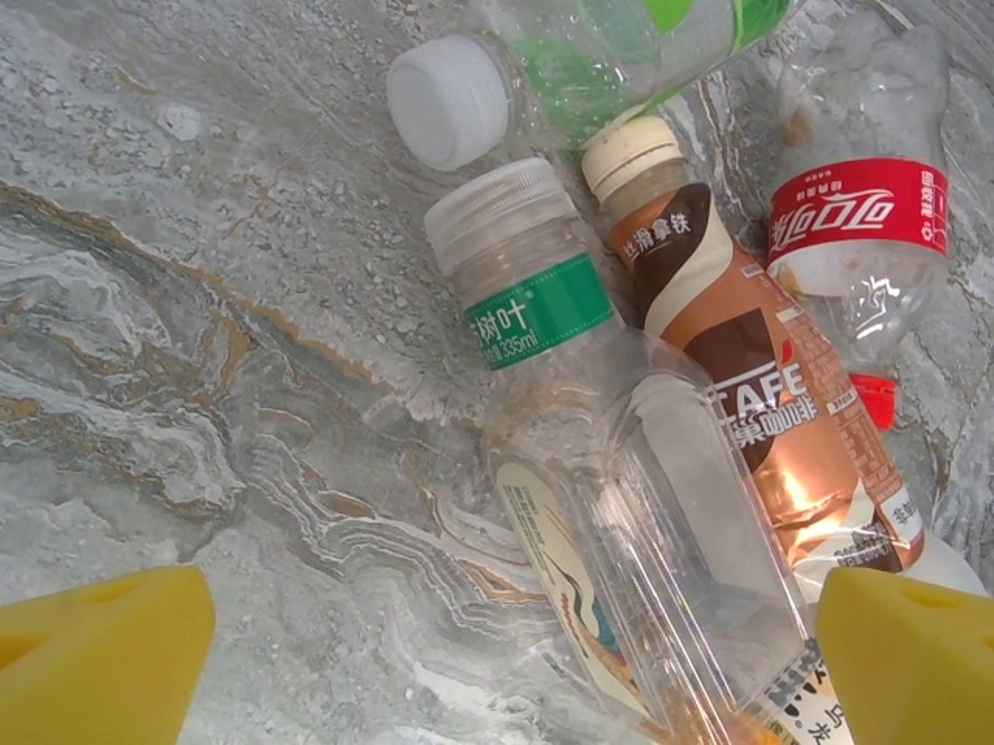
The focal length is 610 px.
Is the green-banded bottle near <521, 280> within 10 centimetres of the gripper's fingertips, taking the shortest straight path? Reply YES or NO.
YES
Direction check: does moving the green-banded bottle near <521, 280> to the brown coffee bottle near <746, 359> mean going left or right in the image?
right
Looking at this image, if the gripper moves 4 centimetres forward, will the fingertips travel beyond the brown coffee bottle near <746, 359>? Reply YES or NO.
NO
